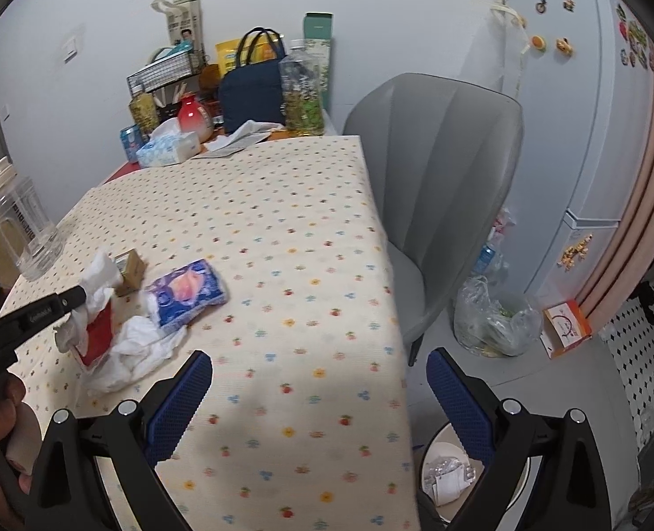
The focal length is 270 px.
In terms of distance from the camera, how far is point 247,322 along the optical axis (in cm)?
21.5

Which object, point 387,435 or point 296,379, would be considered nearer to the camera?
point 387,435

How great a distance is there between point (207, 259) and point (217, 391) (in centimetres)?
15.1

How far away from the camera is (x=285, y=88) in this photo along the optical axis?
1.620ft

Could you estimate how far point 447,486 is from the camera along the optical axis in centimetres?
45.4

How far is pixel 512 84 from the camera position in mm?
648

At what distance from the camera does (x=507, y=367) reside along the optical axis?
860 mm

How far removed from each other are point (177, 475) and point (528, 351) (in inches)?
49.65

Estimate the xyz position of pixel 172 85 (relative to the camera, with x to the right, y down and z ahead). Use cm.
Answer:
(-50.3, -60.5, 64.9)

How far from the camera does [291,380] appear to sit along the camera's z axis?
178 mm

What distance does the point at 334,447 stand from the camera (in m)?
0.142

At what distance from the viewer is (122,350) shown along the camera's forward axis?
164mm

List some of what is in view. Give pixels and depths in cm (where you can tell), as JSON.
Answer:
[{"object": "packet", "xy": [189, 293], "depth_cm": 21.1}, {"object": "white bin", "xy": [433, 441], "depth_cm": 38.5}, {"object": "plastic bag", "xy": [491, 319], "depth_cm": 83.1}, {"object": "grey chair", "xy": [442, 169], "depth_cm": 54.0}, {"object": "wrapper", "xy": [99, 333]}]

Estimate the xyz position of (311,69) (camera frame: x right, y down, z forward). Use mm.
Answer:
(-29, -409, 459)

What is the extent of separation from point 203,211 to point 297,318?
0.230 meters

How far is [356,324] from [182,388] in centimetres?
15.1

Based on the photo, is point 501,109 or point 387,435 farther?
point 501,109

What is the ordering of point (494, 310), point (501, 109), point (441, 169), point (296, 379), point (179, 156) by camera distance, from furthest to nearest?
1. point (494, 310)
2. point (441, 169)
3. point (179, 156)
4. point (501, 109)
5. point (296, 379)
